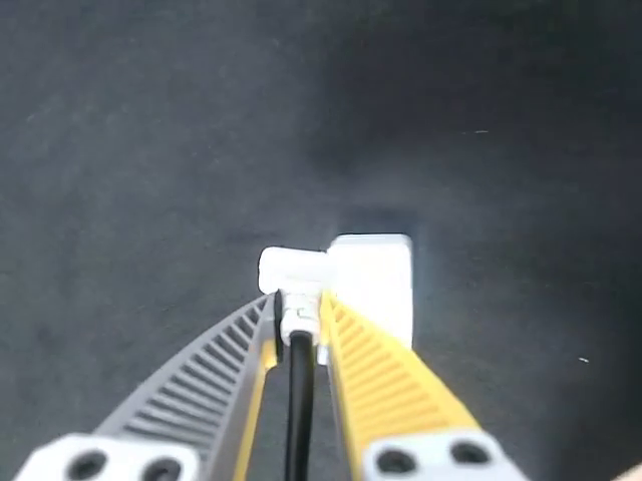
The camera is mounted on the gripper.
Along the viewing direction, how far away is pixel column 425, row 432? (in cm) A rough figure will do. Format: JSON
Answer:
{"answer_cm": 8}
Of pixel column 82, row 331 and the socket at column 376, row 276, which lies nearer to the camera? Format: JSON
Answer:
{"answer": "socket at column 376, row 276"}
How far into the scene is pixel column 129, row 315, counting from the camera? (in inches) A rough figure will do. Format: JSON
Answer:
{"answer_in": 9}
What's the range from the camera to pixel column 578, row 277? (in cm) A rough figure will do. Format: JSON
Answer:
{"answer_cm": 17}
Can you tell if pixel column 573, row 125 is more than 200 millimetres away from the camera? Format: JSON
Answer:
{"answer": false}
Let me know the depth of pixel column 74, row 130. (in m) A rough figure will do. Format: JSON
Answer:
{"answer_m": 0.21}
